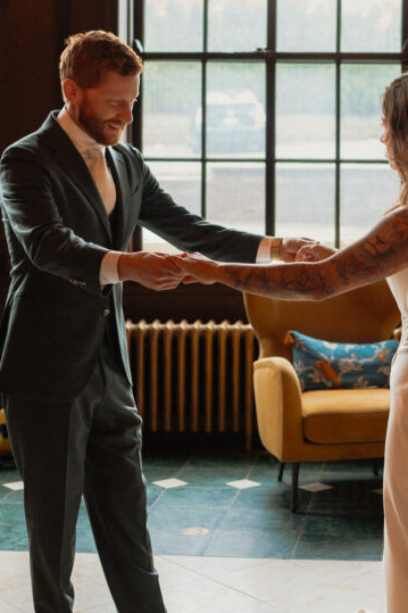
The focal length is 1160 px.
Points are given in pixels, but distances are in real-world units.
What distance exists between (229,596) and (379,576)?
0.56m

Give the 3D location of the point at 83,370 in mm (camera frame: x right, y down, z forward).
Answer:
(-290, 153, 2824)

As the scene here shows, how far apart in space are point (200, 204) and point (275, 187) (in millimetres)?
412

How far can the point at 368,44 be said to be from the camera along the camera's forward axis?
6.01 m

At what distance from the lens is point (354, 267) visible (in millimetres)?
2472

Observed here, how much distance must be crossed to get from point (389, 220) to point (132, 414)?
0.92 metres

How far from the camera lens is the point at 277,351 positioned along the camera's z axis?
17.1 ft

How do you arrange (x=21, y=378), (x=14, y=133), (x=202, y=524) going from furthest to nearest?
(x=14, y=133) > (x=202, y=524) > (x=21, y=378)

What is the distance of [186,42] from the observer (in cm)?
612

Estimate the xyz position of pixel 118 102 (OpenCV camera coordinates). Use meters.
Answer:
(-0.21, -0.50, 2.81)

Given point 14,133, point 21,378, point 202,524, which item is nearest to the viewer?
point 21,378

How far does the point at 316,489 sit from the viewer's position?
17.0ft

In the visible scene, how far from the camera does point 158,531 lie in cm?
452

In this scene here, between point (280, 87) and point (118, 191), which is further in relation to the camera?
point (280, 87)

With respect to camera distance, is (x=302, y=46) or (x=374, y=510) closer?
(x=374, y=510)

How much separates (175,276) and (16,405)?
0.52 meters

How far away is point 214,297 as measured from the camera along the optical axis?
606 centimetres

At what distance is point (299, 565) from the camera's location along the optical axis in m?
4.05

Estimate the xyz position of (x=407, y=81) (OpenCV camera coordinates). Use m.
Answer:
(0.44, -0.49, 2.48)

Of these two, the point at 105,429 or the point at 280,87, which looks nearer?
the point at 105,429

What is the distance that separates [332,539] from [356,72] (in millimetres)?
2699

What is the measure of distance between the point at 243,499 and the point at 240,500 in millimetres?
24

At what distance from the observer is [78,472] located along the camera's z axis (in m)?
2.89
